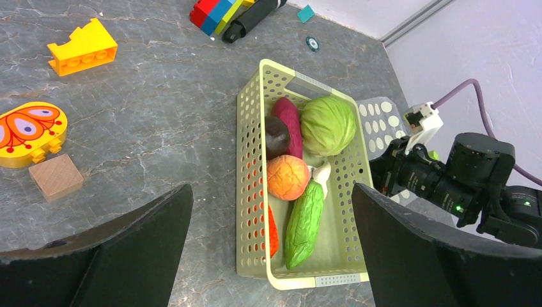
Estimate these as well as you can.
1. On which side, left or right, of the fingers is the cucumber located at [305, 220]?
Right.
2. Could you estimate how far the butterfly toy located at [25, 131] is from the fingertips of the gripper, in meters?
About 0.240 m.
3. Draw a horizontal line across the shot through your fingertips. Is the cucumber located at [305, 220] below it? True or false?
True.
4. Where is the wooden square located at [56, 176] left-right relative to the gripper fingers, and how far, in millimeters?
Left: 194 mm.
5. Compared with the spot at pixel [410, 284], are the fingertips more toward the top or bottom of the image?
Top.
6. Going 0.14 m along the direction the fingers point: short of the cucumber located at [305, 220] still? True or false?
False.
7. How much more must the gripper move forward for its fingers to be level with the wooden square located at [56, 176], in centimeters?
About 6.2 cm.
